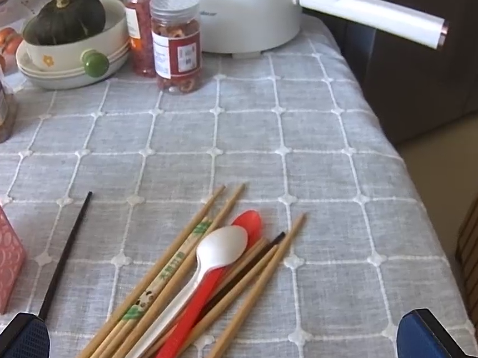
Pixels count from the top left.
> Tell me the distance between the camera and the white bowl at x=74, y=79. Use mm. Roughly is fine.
502 mm
